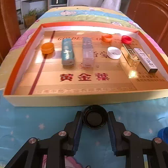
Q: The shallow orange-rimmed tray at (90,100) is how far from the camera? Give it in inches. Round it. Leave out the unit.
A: 5
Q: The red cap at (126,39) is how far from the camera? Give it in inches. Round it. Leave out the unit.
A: 10
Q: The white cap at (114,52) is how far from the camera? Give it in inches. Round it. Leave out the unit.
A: 8
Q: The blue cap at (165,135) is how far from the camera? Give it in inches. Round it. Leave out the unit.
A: 5
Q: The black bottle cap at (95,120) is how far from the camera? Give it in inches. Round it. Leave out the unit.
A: 5
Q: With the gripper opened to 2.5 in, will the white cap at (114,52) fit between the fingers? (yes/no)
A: Yes
